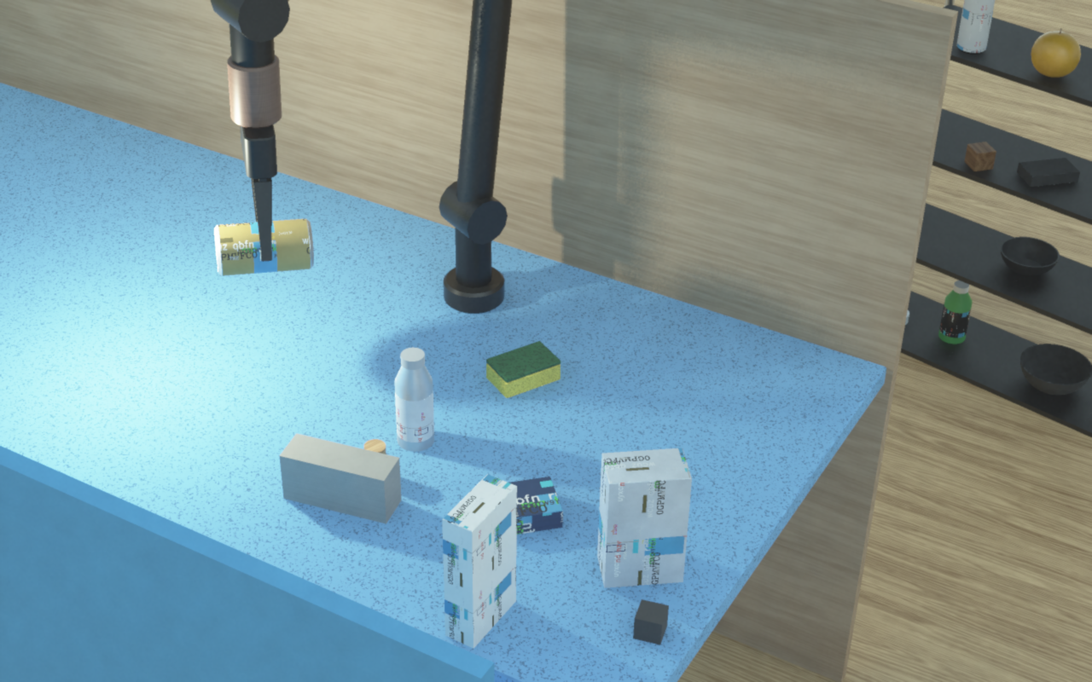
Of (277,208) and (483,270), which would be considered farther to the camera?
(277,208)

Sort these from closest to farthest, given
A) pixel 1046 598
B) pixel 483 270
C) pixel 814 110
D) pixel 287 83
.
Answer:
pixel 814 110 → pixel 483 270 → pixel 287 83 → pixel 1046 598

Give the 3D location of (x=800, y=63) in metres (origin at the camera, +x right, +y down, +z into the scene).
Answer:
(0.327, -0.356, 2.136)

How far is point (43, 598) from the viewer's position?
1.613 meters

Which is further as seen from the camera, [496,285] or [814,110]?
[496,285]

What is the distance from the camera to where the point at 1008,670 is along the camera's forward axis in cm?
268.7

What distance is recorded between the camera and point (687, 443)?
2160 millimetres

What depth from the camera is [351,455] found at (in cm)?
202.2

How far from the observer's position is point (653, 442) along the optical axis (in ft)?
7.088

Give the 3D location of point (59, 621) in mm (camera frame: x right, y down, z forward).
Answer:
(-473, 272, 1619)

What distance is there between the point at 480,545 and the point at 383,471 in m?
0.255

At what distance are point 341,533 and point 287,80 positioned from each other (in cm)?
89.4

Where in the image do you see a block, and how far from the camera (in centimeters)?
[340,477], 200.6 centimeters

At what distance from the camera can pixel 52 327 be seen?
235.2 cm

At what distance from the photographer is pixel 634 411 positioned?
2.215 m

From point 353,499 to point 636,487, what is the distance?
1.226 feet

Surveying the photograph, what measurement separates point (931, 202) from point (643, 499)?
2248 mm

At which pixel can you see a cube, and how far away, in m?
(650, 621), 1.849 m

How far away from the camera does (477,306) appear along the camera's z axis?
2385 millimetres
